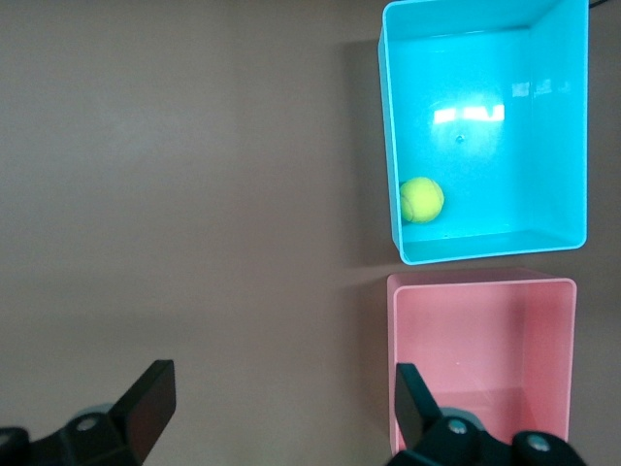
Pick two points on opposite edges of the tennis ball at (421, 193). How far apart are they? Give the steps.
Actual span ~ 6.5 cm
Edges: (421, 177), (423, 222)
Span in the image = sqrt((423 - 421)**2 + (222 - 177)**2) = 45 px
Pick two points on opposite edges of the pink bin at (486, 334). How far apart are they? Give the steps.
Actual span ~ 24.6 cm
Edges: (389, 361), (572, 359)
Span in the image = sqrt((572 - 389)**2 + (361 - 359)**2) = 183 px
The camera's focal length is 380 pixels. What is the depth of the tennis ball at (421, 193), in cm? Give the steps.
Depth = focal length * actual span / span in the image = 380 * 6.5 / 45 = 54.9 cm
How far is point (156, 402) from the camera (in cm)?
13.2
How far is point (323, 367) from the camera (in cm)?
61.1
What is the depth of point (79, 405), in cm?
62.6
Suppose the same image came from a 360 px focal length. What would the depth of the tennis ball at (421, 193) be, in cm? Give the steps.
Depth = focal length * actual span / span in the image = 360 * 6.5 / 45 = 52.0 cm
